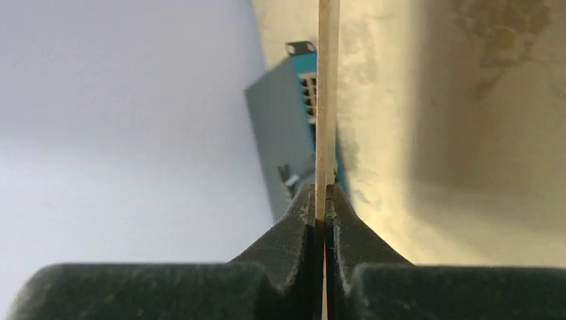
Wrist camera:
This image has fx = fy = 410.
### I need to know which of point (491, 168) and point (24, 178) is farther from the camera.
point (24, 178)

### I need to know which of point (33, 241) and point (327, 220) is farther from the camera.
point (33, 241)

### I need to know which of point (77, 106) and point (524, 230) is farther from the camera.
point (77, 106)

### Guess how far point (290, 174) is from the lens. I need it in meters.
0.681

